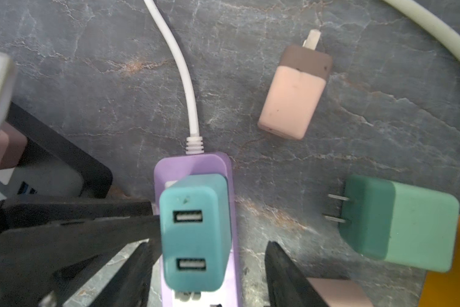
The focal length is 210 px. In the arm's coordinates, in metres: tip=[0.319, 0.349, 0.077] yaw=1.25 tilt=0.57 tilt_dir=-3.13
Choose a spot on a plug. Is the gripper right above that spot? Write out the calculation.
Plug: pixel (194, 232)
Where the gripper would land: (205, 254)
Offset right in the image ≈ -0.001 m
Offset up in the image ≈ 0.013 m
Image right, in the arm's axes = (cos(yaw), sin(yaw)) = (cos(1.25), sin(1.25)) = (0.315, 0.949)
Image up, in the arm's axes = (-sin(yaw), cos(yaw)) = (-0.949, 0.315)
Move = offset right × image right + offset up × image up = -0.001 × (0.315, 0.949) + 0.013 × (-0.949, 0.315) = (-0.013, 0.003) m
Goal = tip + move = (0.319, 0.349) + (-0.013, 0.003) = (0.306, 0.352) m
Distance to move = √((-0.013)² + 0.003²) = 0.013 m
Lined up (within 0.02 m)? 0.013 < 0.02, so yes
